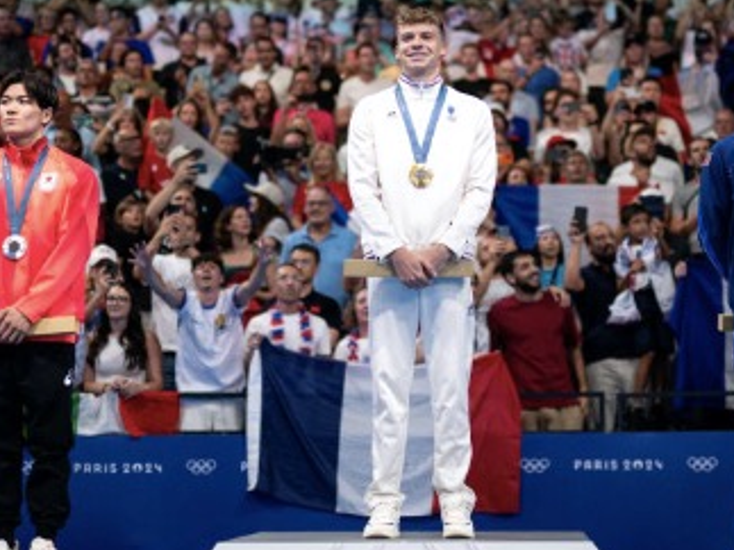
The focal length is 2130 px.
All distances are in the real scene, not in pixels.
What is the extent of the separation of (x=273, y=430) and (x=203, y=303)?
1.02 metres

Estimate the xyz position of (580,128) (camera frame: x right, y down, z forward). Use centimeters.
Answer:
(175, -120, 1743)

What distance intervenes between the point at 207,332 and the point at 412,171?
491cm

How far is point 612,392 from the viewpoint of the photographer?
1449 centimetres

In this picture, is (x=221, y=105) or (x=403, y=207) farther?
(x=221, y=105)

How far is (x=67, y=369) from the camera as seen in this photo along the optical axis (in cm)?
972

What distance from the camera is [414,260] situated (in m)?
9.62

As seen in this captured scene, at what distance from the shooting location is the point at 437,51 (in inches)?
392

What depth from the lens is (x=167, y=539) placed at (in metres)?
14.5

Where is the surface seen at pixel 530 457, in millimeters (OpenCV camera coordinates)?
(1097, 1226, 14323)

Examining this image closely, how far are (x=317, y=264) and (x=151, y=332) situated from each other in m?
1.27

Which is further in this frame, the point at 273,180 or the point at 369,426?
the point at 273,180

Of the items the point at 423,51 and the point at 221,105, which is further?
the point at 221,105

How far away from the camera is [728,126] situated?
1757 cm

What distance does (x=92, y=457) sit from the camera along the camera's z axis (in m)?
14.5

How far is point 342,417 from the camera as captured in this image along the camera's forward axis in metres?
14.2

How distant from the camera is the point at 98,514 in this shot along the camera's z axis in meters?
14.5

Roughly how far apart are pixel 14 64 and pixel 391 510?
10.0 metres

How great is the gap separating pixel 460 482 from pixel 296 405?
14.8ft

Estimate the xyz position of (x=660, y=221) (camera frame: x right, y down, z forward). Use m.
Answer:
(2.13, -0.39, 15.42)

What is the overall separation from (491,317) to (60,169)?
5.45 m

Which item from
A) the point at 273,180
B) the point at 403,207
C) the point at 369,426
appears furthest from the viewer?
the point at 273,180

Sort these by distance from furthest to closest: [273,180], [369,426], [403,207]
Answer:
[273,180] > [369,426] > [403,207]
